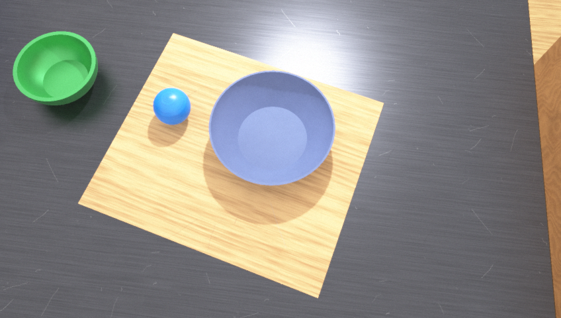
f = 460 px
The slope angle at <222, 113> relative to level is 53 degrees.
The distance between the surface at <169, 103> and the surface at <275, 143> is 0.12 metres.
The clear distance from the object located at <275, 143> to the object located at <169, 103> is 0.03 metres.
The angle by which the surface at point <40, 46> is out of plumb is 12 degrees.
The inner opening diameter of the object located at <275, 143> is 0.13 metres.
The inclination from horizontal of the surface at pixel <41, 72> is 43 degrees.
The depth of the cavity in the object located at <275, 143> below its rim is 0.03 metres.
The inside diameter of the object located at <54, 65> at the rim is 0.08 metres.
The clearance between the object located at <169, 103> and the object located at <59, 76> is 0.07 metres.
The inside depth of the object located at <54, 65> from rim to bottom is 0.03 metres.
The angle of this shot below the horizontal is 69 degrees.
